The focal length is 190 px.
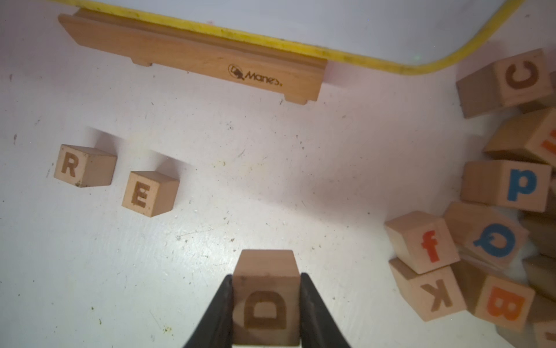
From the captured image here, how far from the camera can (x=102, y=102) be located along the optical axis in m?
0.20

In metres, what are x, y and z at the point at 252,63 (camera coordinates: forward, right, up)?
(0.125, -0.011, 0.066)

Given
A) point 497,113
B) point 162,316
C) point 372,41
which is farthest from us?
point 162,316

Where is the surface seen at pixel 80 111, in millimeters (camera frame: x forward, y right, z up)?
(208, -202, 62)

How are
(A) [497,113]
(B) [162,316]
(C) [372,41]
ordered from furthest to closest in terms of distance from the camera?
(B) [162,316], (A) [497,113], (C) [372,41]

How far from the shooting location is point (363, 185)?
6.78 inches

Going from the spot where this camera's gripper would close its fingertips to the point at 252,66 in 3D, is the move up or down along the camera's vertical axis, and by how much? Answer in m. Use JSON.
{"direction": "up", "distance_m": 0.115}

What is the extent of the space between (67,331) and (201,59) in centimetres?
30.1

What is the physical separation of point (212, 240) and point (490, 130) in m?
0.26

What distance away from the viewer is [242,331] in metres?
0.08

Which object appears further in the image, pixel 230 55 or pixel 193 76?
pixel 193 76

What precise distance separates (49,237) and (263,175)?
0.812 feet

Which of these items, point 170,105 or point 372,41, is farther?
point 170,105

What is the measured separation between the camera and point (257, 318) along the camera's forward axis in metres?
0.08

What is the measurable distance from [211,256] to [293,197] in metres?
0.10

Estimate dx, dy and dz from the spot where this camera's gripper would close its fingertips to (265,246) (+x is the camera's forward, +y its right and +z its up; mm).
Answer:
(89, -5, -13)

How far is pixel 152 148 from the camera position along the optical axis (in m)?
0.20

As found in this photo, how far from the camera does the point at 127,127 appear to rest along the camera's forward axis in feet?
0.66

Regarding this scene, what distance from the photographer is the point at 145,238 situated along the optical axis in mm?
199

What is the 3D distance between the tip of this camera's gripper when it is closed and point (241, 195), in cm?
10.0

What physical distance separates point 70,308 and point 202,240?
168 millimetres

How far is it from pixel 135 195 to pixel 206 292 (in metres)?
0.11

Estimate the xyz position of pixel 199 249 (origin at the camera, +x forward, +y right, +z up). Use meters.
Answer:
(0.192, -0.070, -0.069)

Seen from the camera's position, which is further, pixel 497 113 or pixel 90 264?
pixel 90 264

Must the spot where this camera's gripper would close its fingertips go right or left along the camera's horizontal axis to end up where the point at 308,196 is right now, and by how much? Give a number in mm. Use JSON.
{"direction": "right", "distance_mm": 35}

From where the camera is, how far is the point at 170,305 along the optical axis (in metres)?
0.20

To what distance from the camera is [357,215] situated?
0.17 m
